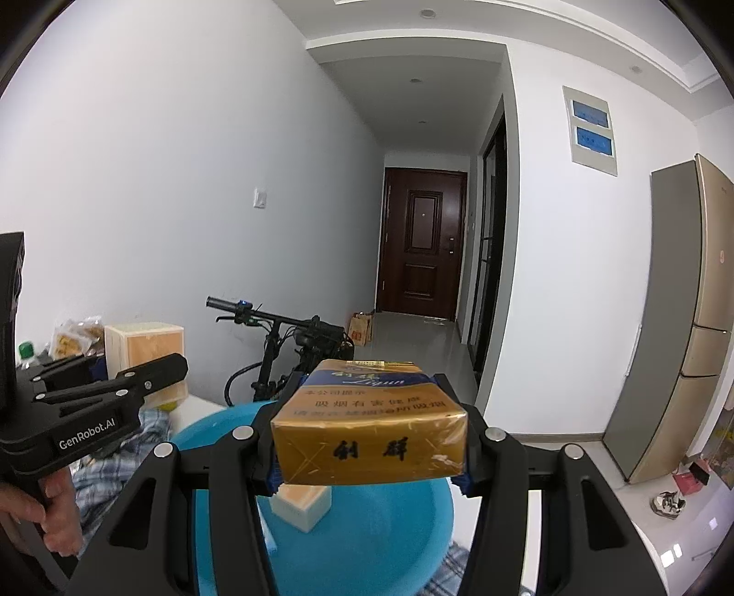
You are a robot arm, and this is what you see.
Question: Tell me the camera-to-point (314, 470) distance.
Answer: 0.2 feet.

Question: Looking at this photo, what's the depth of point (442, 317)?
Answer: 13.4 feet.

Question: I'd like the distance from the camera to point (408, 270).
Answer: 13.4 feet.

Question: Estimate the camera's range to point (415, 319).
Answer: 13.3 feet.

